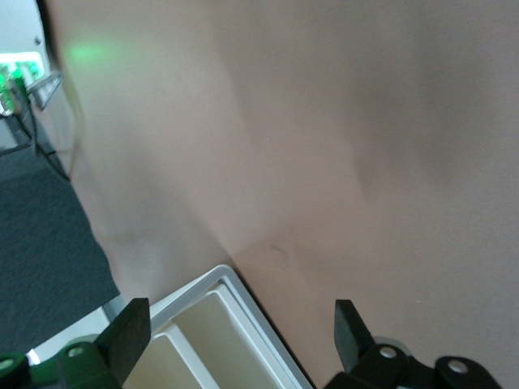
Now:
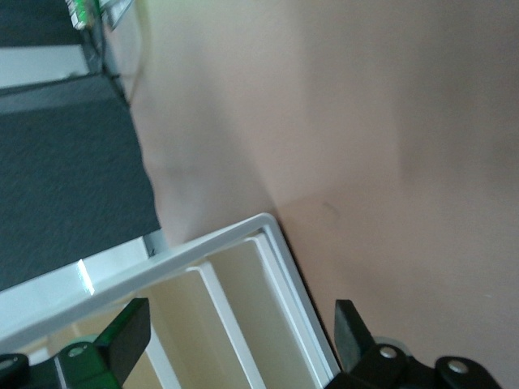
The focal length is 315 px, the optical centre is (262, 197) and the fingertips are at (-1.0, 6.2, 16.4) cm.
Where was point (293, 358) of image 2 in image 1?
out of view
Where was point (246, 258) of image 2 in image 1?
[211, 313]
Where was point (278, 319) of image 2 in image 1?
[255, 367]
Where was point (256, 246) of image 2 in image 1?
[219, 298]
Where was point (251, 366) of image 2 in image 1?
out of view
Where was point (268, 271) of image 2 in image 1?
[235, 320]
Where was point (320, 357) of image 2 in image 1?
out of view
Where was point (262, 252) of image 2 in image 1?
[226, 303]
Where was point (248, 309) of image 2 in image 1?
[223, 364]
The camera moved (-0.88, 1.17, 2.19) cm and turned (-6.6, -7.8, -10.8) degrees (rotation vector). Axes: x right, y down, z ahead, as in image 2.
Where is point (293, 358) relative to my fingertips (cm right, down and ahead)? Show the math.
Match in image 1: out of view, so can't triangulate
Depth ≈ 33.0 cm
Right of the camera = (x - centre x) · depth / focal length = (293 - 262) · 33.0 / 315 = 3.2 cm
Down from the camera = (y - centre y) · depth / focal length = (358 - 197) · 33.0 / 315 = 16.9 cm
From the fingertips = (right, down, depth) - fingertips = (3.2, 16.9, 33.0) - (-1.0, 6.2, 16.4) = (4.2, 10.7, 16.6) cm
Would the fingertips close on that exact spot? no
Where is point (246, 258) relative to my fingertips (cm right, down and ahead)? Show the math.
Match in image 1: (211, 313)
Lens distortion: small
With the camera's turn undone = (211, 313) rotated by (6.6, 7.8, 10.8) degrees = (239, 265)
Disparity in x = 239 - 246 = -7 px, too small to triangulate
Depth ≈ 32.3 cm
Right of the camera = (x - centre x) · depth / focal length = (246 - 262) · 32.3 / 315 = -1.6 cm
Down from the camera = (y - centre y) · depth / focal length = (258 - 197) · 32.3 / 315 = 6.3 cm
From the fingertips = (right, down, depth) - fingertips = (-1.6, 6.3, 32.3) - (-1.0, 6.2, 16.4) = (-0.6, 0.1, 15.9) cm
Would the fingertips close on that exact spot? no
